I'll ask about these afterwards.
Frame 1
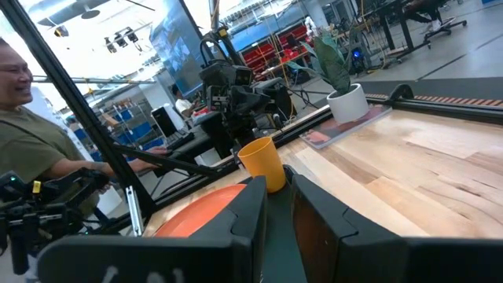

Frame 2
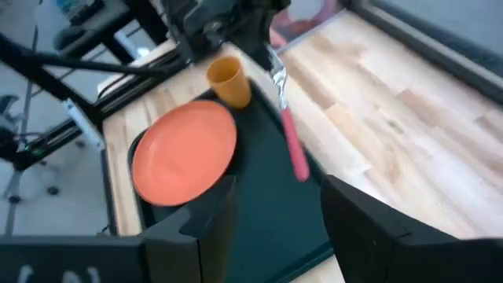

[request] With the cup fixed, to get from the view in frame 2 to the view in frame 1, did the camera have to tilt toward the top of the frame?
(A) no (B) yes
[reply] B
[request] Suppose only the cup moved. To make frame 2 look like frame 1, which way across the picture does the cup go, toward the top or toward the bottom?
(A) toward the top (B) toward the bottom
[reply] B
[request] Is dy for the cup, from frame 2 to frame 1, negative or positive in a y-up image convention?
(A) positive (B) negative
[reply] B
